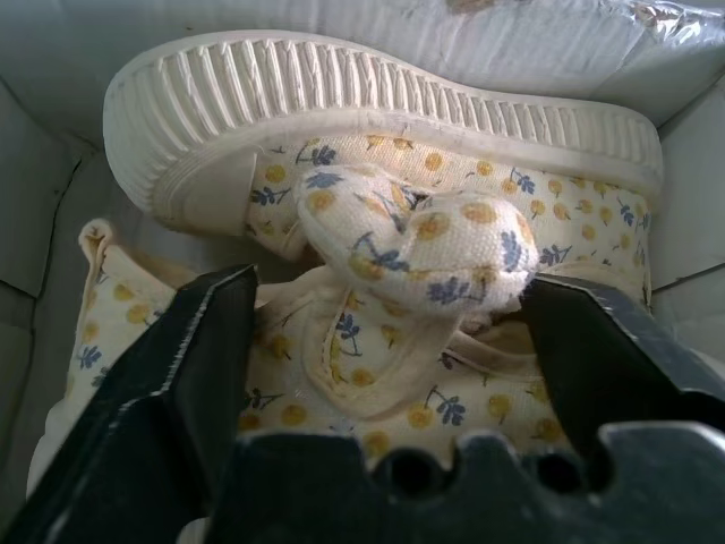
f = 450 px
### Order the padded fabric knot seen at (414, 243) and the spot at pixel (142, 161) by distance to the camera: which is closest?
padded fabric knot seen at (414, 243)

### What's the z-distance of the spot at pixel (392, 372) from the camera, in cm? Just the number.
9.2

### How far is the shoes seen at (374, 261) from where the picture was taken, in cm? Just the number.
7.5

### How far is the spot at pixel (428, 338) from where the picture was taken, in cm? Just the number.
8.5

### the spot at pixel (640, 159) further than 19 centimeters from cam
no

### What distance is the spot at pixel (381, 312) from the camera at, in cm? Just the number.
8.5

